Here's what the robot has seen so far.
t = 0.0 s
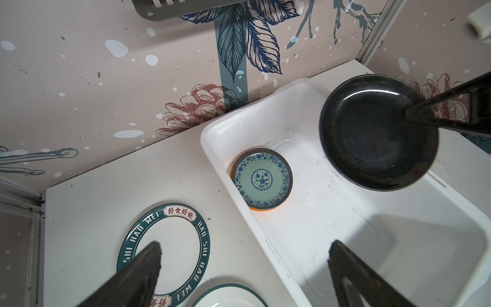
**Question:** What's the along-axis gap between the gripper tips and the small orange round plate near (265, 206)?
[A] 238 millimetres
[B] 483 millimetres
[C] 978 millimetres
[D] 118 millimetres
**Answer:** A

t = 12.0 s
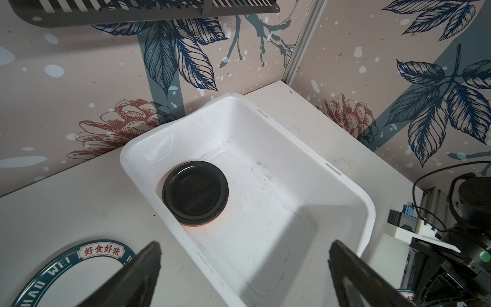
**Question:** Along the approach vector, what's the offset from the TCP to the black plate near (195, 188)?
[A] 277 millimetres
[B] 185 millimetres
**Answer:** A

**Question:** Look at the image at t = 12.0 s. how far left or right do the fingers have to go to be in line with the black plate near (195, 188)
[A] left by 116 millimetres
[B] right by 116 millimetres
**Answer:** A

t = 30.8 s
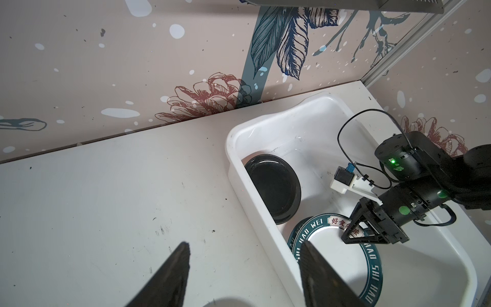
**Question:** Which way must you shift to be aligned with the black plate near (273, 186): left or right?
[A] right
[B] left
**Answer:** A

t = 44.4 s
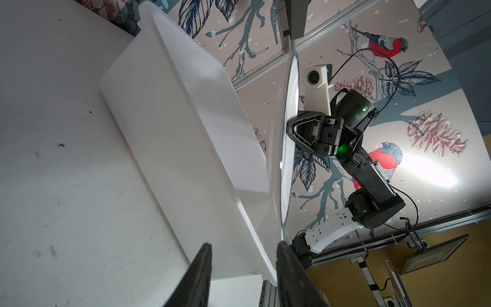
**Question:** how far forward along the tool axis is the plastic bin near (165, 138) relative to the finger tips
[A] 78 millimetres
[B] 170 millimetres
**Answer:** B

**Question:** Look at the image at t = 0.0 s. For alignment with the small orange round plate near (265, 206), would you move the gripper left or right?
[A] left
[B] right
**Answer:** B

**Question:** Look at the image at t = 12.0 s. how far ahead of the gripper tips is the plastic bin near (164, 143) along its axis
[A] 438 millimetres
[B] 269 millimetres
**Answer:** B

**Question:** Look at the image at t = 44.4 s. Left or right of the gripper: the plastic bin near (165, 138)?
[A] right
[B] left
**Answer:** B

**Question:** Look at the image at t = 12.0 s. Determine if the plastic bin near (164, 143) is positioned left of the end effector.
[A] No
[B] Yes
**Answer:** B

